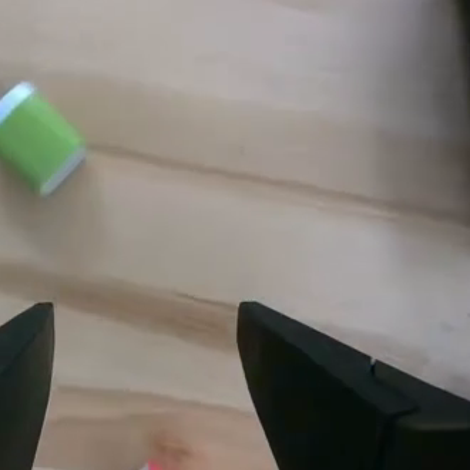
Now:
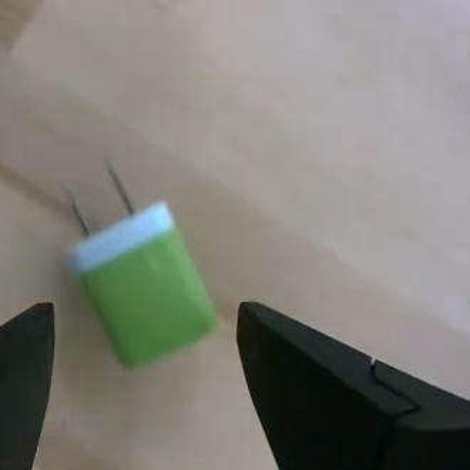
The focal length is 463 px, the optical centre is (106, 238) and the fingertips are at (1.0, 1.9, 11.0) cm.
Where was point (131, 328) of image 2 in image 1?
[30, 163]
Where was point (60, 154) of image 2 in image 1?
out of view
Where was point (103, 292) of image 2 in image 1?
[3, 146]
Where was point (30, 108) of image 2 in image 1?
out of view
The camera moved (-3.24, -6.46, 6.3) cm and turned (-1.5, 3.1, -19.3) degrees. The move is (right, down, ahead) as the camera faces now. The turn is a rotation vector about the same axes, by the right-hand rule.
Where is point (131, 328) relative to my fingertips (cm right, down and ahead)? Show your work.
Match in image 1: (30, 163)
Lens distortion: small
Without the rotation = (30, 163) rotated by (1.5, -3.1, 19.3) degrees = (36, 125)
Parallax in y = 125 - 328 = -203 px
Pixels from centre = 125 - 238 = -113 px
Depth = (focal length * move down - pixels from centre * move ahead) / parallax = (463 * (-6.46) - (-113) * 6.3) / (-203) = (-2990.98 - (-711.9)) / (-203) = -2279.08 / (-203) = 11.2 cm
Right of the camera = (x - centre x) * depth / focal length = (131 - 106) * 11.2 / 463 = 0.6 cm
Down from the camera = (y - centre y) * depth / focal length = (328 - 238) * 11.2 / 463 = 2.2 cm
From the fingertips = (right, down, depth) - fingertips = (0.6, 2.2, 11.2) - (1.0, 1.9, 11.0) = (-0.4, 0.3, 0.2) cm
Between the fingers? yes
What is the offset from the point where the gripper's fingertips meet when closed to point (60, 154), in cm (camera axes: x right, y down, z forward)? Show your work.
Match in image 1: out of view, so can't triangulate
Depth: about 13.9 cm
Right of the camera = (x - centre x) * depth / focal length = (60 - 106) * 13.9 / 463 = -1.4 cm
Down from the camera = (y - centre y) * depth / focal length = (154 - 238) * 13.9 / 463 = -2.5 cm
From the fingertips = (right, down, depth) - fingertips = (-1.4, -2.5, 13.9) - (1.0, 1.9, 11.0) = (-2.4, -4.4, 2.9) cm
Between the fingers? no
